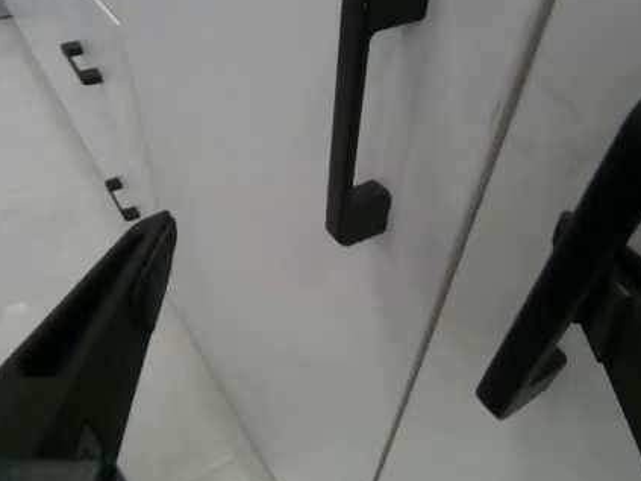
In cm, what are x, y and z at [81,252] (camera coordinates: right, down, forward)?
(-45.9, 2.4, 95.4)

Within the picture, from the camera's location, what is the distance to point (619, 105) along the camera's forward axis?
0.306ft

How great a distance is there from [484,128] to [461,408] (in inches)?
4.14

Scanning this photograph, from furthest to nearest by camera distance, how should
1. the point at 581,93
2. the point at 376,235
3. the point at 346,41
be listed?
the point at 376,235 → the point at 346,41 → the point at 581,93

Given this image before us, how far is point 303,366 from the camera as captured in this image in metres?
0.321

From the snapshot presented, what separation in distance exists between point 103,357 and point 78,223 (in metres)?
1.026

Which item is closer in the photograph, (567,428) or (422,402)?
(567,428)

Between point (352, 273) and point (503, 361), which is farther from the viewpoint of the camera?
point (352, 273)

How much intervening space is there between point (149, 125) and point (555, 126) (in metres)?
0.452

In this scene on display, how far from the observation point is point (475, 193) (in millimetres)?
135

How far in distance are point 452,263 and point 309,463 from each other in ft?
1.027

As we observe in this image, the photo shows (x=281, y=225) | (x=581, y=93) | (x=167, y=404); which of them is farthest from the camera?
(x=167, y=404)

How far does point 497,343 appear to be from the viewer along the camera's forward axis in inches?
5.84

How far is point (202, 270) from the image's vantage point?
0.519 metres

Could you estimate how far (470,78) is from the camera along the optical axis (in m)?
0.121

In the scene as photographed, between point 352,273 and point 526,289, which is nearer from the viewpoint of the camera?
point 526,289

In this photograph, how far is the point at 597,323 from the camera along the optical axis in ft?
0.327

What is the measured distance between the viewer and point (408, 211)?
16.2 cm

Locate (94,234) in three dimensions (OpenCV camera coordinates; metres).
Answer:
(-0.445, -0.011, 0.981)

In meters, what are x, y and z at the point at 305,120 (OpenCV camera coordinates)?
(-0.006, -0.048, 0.200)

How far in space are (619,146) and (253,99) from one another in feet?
0.614

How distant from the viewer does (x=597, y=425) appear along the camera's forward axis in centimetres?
12.7
